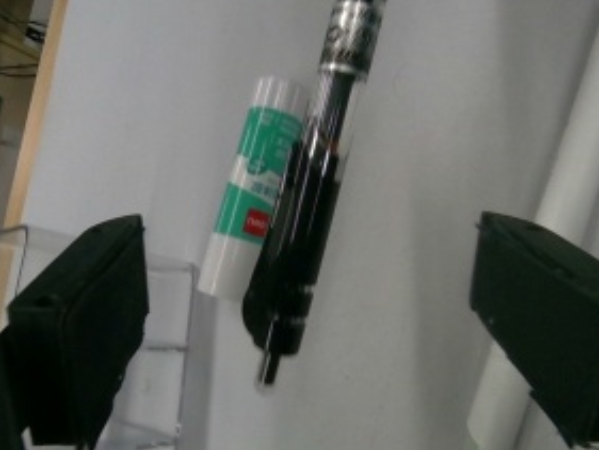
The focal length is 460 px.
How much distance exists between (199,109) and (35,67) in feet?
5.036

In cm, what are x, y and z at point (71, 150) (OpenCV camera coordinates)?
(-18.1, -5.9, 35.2)

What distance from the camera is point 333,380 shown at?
175 mm

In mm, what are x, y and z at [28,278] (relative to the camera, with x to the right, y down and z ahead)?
(-99, 20, 161)

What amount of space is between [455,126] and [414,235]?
0.137ft

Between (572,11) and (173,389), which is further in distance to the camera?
(173,389)

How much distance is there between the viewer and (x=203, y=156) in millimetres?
251

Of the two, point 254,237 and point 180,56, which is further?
point 180,56

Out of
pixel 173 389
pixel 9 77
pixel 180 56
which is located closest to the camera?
pixel 173 389

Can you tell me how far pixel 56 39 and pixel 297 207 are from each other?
0.509 m

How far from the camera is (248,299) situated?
10.2 cm

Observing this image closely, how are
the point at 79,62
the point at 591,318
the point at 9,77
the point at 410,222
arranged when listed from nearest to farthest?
the point at 591,318 < the point at 410,222 < the point at 79,62 < the point at 9,77

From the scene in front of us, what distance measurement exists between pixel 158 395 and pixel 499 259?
19.1 cm

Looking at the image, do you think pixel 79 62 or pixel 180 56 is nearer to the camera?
pixel 180 56

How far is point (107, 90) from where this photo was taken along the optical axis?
0.339m

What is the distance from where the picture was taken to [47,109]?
1.319ft

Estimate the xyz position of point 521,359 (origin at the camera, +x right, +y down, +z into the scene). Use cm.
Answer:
(3.8, 2.3, 8.4)

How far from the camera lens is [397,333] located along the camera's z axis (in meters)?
0.165

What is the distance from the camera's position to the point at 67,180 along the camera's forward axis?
34.5 centimetres

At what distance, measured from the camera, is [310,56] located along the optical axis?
0.221 m

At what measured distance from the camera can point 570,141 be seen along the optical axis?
0.450 ft

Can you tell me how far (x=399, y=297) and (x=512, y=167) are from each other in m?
0.057
